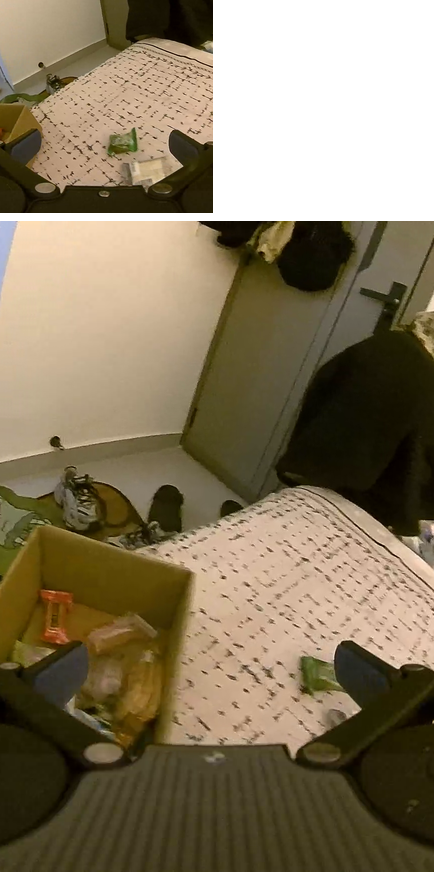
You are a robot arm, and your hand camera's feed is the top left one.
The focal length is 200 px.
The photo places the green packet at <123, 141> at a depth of 34.5 centimeters.
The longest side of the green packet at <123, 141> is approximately 5.2 centimeters.
